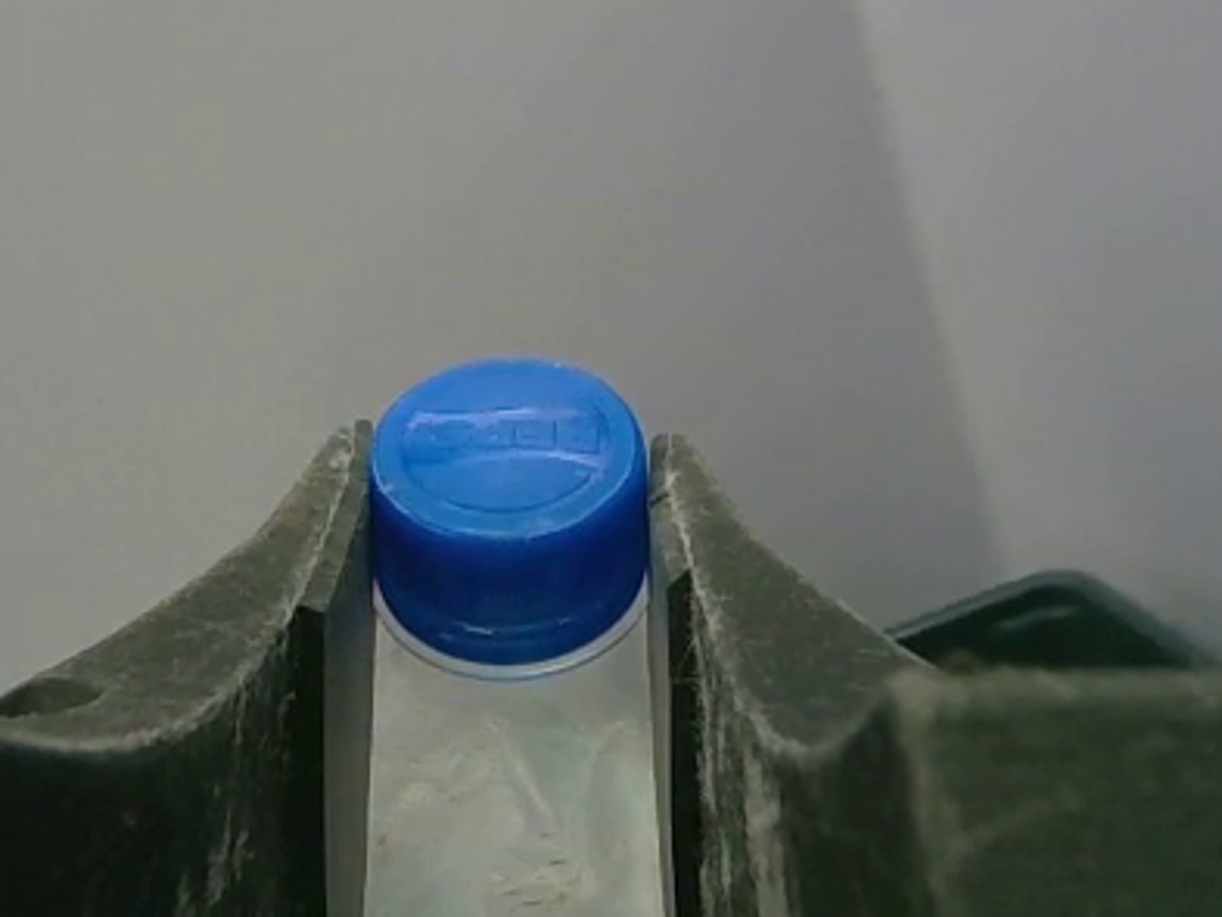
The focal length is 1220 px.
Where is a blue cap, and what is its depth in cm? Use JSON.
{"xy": [505, 461], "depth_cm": 13.4}
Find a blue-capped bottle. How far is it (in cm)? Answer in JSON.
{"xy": [514, 859], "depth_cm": 14.3}
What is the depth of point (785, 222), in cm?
63.6
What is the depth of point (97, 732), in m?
0.07
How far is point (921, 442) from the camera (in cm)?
67.9
